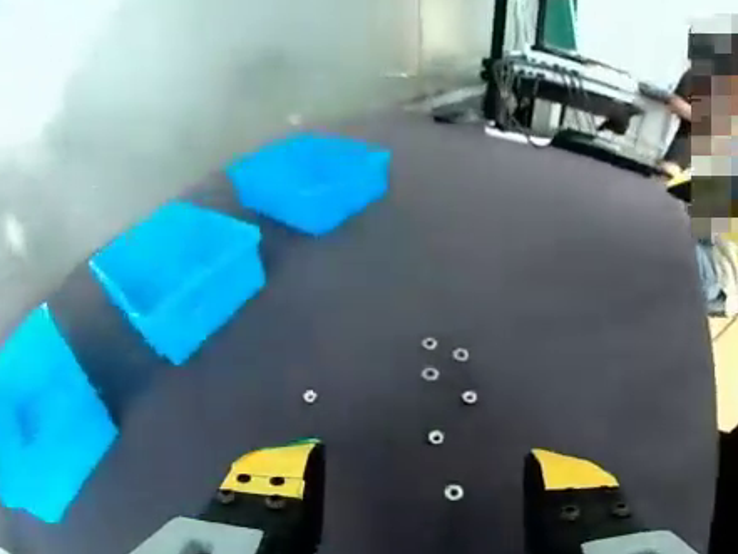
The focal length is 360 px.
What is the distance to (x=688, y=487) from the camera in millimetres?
119

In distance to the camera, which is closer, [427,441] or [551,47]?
[427,441]

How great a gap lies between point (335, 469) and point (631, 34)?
3.422 meters

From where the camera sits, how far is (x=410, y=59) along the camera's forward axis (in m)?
0.838

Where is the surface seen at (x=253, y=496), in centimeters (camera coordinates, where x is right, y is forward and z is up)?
(-3.2, 7.5, -5.4)

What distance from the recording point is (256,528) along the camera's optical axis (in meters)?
0.063

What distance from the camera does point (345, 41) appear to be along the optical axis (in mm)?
649

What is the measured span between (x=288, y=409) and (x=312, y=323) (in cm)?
7.4

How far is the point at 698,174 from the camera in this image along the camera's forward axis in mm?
181

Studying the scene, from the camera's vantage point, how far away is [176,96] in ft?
1.433

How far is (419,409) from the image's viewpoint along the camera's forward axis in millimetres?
202

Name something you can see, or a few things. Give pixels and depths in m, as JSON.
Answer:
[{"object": "dark table", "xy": [554, 280], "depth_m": 0.278}]

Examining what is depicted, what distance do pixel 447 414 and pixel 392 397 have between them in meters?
0.036

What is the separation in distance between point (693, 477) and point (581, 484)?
0.165 metres

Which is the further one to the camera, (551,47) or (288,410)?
(551,47)

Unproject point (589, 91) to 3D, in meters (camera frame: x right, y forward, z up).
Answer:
(0.392, 0.507, 0.361)

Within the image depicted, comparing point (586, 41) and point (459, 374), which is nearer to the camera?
point (459, 374)

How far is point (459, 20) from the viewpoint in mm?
917
